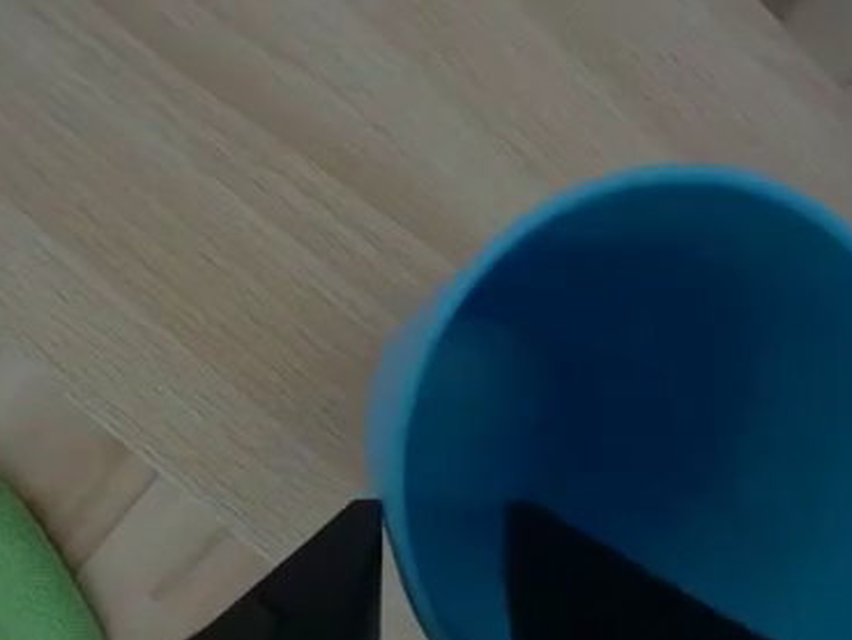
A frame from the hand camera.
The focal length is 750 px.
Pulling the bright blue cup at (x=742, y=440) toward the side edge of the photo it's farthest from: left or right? left
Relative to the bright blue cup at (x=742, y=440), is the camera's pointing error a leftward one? yes
